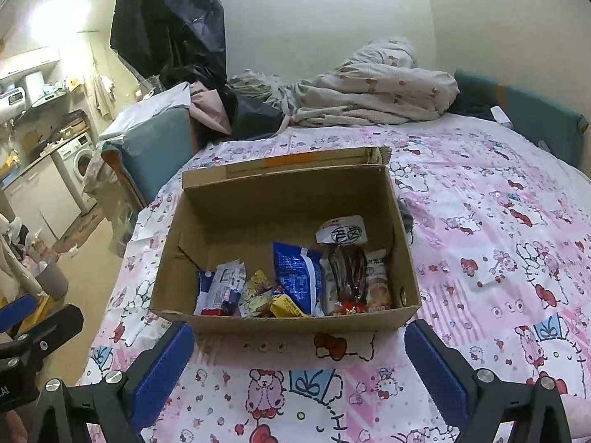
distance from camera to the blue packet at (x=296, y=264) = 11.8in.
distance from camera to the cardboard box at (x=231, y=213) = 15.0in.
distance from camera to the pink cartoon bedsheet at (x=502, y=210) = 15.6in.
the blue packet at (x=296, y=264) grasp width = 2.1in.
